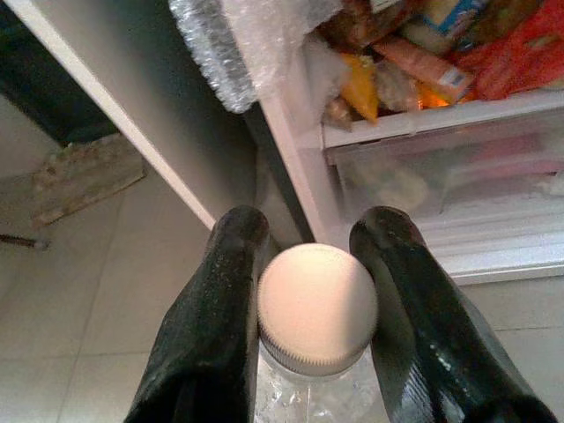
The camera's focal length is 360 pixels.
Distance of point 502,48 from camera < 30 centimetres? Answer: no
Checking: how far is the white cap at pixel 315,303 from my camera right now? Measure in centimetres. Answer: about 7.6 centimetres
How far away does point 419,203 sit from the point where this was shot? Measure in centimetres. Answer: about 69.7 centimetres
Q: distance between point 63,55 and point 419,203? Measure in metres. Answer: about 0.613 metres
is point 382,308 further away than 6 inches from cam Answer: no
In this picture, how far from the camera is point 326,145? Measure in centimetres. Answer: about 53.5 centimetres
